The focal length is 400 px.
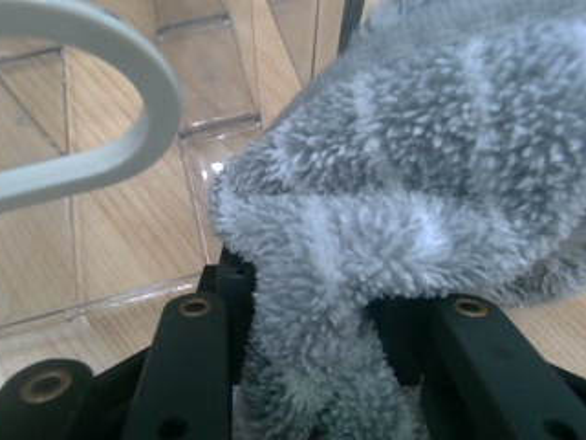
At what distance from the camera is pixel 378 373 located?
0.264ft

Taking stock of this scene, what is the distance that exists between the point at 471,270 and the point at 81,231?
0.165 metres

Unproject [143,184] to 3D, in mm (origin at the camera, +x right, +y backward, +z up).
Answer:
(-71, -186, 17)

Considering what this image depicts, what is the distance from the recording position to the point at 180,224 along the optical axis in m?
0.177

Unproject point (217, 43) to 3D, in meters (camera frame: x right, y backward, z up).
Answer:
(-0.043, -0.224, 0.101)

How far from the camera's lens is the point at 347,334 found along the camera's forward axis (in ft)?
0.253

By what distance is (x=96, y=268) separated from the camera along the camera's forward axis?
0.554 feet

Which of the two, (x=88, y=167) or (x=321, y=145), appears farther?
(x=88, y=167)

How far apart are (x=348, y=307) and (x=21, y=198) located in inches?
3.47

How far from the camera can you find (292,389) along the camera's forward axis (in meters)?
0.077

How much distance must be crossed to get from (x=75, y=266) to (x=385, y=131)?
0.497 feet

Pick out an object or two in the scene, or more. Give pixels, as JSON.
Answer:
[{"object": "fuzzy grey striped cloth", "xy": [436, 184]}]

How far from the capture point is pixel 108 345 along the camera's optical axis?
15.5cm

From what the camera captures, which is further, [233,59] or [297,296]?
[233,59]

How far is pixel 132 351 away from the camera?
15.5 centimetres

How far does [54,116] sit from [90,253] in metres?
0.085

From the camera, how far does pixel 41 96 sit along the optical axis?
0.209 m

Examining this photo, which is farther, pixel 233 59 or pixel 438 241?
pixel 233 59
